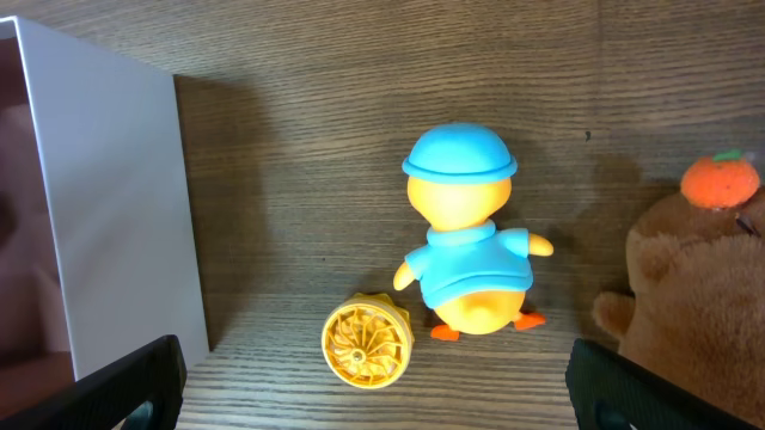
[request] Should the hand be moved left or right to match up with the brown plush bear?
[reply] right
[request] Do you know how far the fingertips are from the yellow ribbed disc?
[reply] roughly 12.3 centimeters
[request] How far is the brown plush bear beyond where the jaws currently end, along the gripper axis?
[reply] roughly 5.0 centimeters
